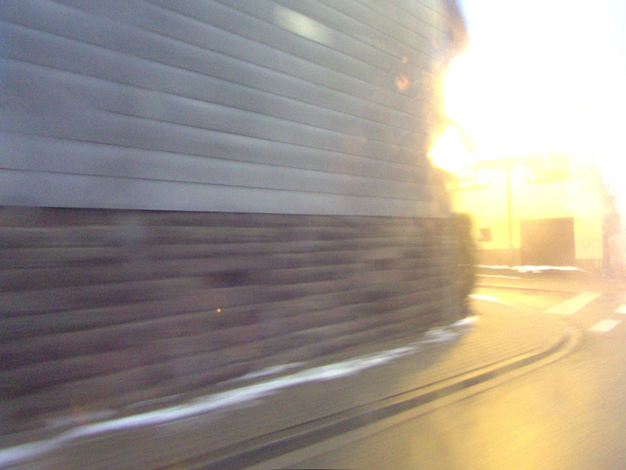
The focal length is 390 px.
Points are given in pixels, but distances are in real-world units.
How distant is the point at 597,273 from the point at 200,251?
21.6 metres

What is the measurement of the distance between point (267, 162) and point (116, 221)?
174 cm

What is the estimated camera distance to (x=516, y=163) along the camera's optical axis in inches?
825

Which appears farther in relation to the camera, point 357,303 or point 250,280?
point 357,303

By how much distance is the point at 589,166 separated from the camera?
1936 centimetres

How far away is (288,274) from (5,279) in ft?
8.78

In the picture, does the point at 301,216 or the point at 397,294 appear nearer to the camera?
the point at 301,216

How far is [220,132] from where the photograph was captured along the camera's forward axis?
4.10m

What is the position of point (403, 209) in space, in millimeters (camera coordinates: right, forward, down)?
(1444, 6139, -394)

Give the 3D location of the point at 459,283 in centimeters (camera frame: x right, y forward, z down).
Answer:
(299, 783, 95)

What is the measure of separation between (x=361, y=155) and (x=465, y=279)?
3.63 m

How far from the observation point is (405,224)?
6242 mm

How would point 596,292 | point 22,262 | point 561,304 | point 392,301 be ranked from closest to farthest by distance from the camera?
point 22,262
point 392,301
point 561,304
point 596,292

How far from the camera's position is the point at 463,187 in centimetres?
2231

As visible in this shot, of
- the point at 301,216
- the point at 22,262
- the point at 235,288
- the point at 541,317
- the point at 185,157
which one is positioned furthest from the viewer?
the point at 541,317

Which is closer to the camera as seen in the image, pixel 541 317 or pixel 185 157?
pixel 185 157

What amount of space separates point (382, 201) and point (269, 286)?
2306 millimetres

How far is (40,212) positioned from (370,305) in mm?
4052

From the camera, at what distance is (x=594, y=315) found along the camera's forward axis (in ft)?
25.8

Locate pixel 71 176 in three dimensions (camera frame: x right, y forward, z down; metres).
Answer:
(-2.00, 3.20, -0.46)

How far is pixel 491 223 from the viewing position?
21.6 metres

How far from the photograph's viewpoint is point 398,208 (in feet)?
19.9

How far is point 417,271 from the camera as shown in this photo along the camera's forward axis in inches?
252
